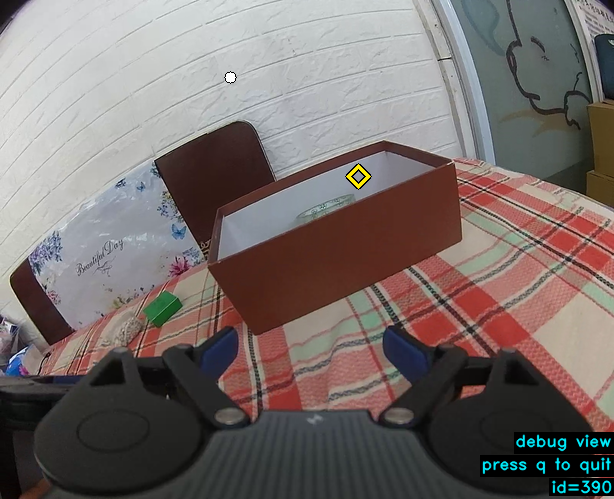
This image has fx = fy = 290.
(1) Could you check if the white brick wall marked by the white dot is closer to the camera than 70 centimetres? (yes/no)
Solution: yes
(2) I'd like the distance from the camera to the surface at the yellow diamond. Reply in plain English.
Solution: Roughly 41.7 centimetres.
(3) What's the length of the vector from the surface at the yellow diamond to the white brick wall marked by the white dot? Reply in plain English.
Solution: That's roughly 32.4 centimetres.
